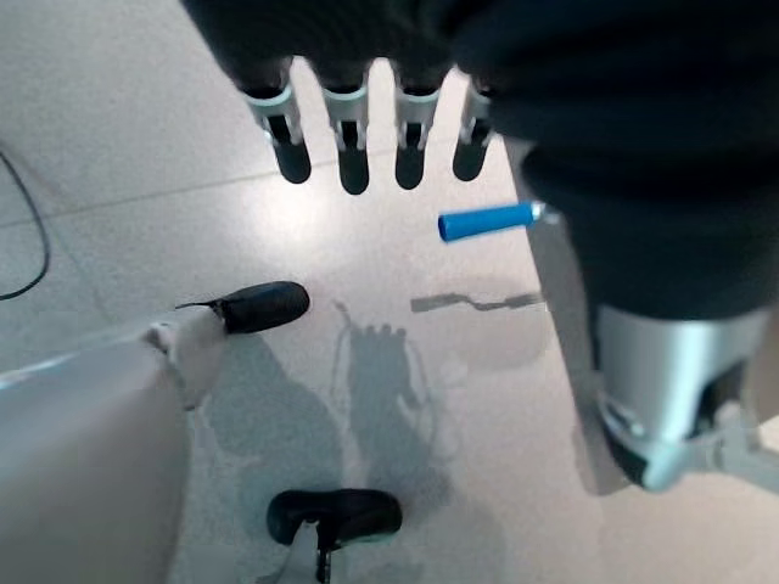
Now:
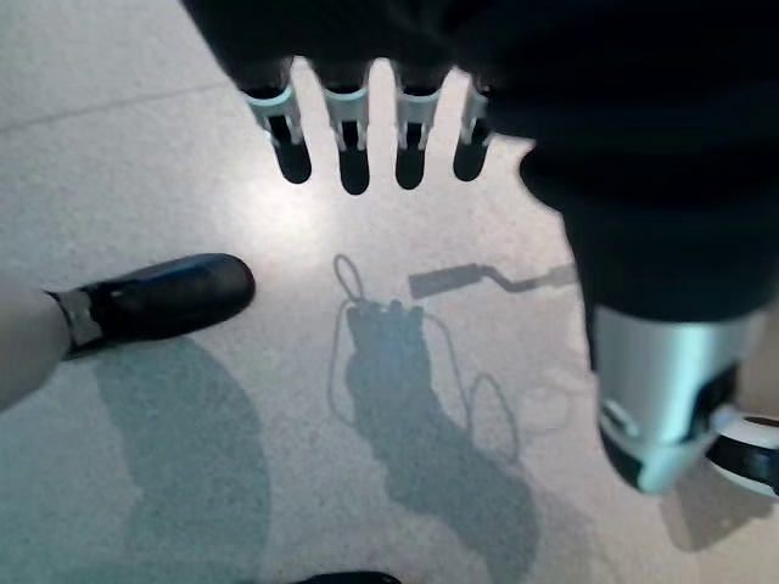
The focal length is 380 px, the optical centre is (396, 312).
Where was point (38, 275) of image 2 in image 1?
[170, 287]
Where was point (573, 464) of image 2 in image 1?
[515, 428]
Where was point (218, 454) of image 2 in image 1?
[282, 408]
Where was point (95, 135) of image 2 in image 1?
[208, 195]
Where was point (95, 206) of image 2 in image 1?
[208, 243]
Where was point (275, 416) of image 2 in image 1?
[319, 386]
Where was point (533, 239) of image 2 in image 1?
[498, 274]
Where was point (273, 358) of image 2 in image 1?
[319, 348]
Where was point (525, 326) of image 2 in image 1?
[488, 334]
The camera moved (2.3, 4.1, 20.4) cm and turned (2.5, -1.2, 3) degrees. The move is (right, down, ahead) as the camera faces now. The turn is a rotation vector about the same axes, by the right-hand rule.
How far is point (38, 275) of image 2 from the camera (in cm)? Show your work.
In image 1: (170, 287)
Lens distortion: small
Corrected for the turn = (170, 287) rotated by (-2.5, 1.2, -3) degrees = (180, 315)
Disparity in x = 180 − 38 = 142 px
Pixels from centre = 180 − 396 = -216 px
Depth = (focal length × move right − pixels from centre × move ahead) ÷ disparity = (380 × 2.3 − (-216) × 20.4) ÷ 142 = (874 − (-4406.4)) ÷ 142 = 5280.4 ÷ 142 = 37.2 cm
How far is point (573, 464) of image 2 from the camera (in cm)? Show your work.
In image 1: (515, 428)
Lens distortion: small
Corrected for the turn = (515, 428) rotated by (-2.5, 1.2, -3) degrees = (532, 440)
Disparity in x = 532 − 573 = -41 px
Pixels from centre = 532 − 396 = 136 px
Depth = (focal length × move right − pixels from centre × move ahead) ÷ disparity = (380 × 2.3 − 136 × 20.4) ÷ (-41) = (874 − 2774.4) ÷ (-41) = -1900.4 ÷ (-41) = 46.4 cm
